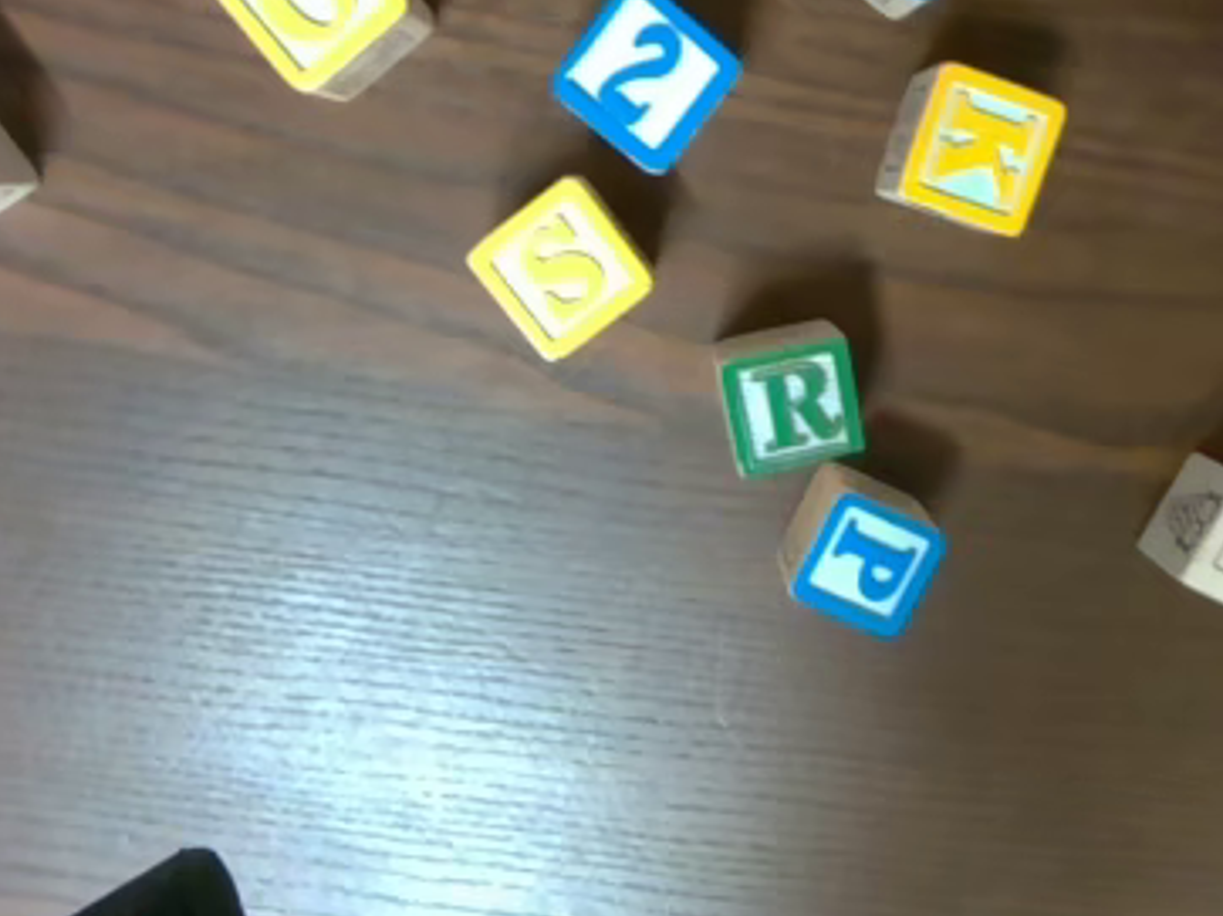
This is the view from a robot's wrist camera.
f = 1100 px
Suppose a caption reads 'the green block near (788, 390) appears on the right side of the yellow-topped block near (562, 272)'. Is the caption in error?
no
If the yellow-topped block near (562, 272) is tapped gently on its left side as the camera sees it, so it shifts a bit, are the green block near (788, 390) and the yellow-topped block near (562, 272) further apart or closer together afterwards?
closer together
